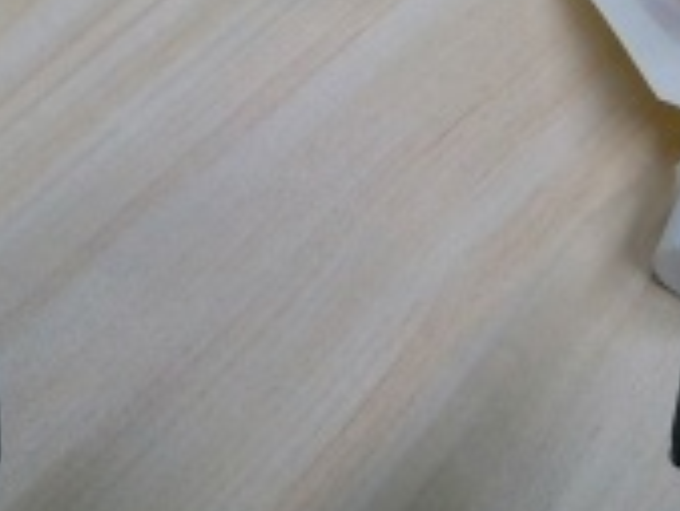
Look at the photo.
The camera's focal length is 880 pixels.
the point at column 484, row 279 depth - 6 inches
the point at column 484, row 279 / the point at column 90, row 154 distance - 3 inches
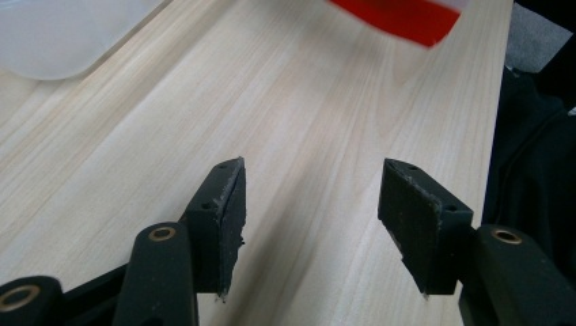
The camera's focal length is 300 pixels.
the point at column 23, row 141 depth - 5 inches
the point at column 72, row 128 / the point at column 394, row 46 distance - 8 inches
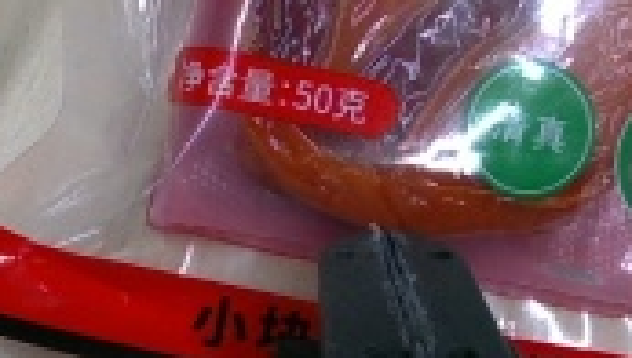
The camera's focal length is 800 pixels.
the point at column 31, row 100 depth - 5 inches
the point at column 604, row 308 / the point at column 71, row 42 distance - 4 inches
